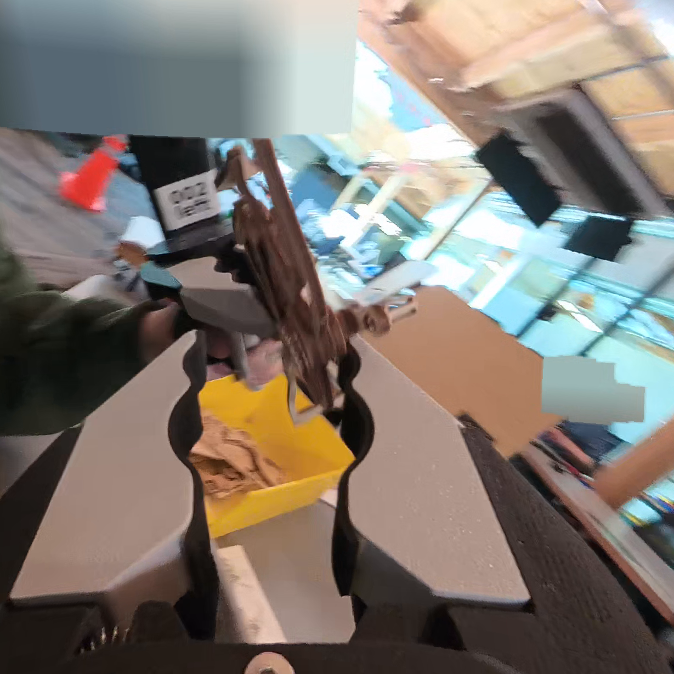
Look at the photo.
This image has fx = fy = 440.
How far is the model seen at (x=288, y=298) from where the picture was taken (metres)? 0.151 metres.
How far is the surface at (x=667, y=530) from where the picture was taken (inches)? 92.2 inches.
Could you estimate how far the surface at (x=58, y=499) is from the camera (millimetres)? 68 millimetres.
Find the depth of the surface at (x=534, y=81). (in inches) 215.3 inches.
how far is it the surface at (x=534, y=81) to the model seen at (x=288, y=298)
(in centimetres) 631.0 centimetres.
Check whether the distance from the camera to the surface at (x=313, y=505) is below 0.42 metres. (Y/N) N.
